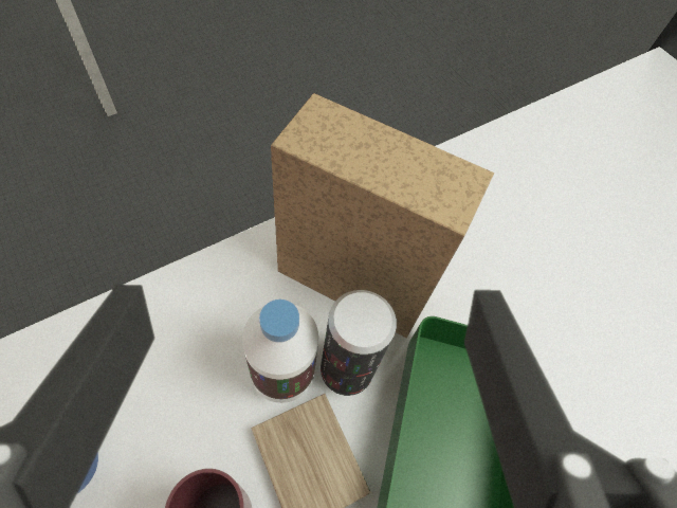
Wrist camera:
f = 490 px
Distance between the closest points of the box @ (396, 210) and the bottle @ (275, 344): 2.4 inches
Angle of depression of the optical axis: 60 degrees
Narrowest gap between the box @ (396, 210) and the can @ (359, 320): 1.3 inches
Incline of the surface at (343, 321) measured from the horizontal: 0 degrees
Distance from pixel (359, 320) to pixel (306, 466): 6.1 inches
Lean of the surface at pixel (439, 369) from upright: 90 degrees
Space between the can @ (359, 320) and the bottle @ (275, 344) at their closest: 0.2 inches
